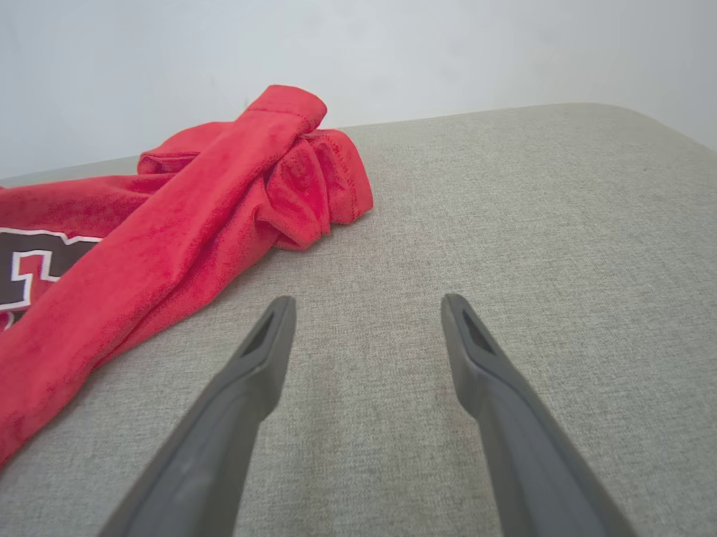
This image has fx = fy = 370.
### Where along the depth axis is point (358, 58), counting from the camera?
Approx. 517mm

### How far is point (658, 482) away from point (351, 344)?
Approx. 122mm

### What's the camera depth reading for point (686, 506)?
Approx. 102mm

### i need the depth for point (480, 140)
Approx. 319mm

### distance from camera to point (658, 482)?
Approx. 108mm

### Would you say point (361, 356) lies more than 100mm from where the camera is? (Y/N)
Y

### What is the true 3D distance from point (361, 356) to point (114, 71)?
Approx. 574mm

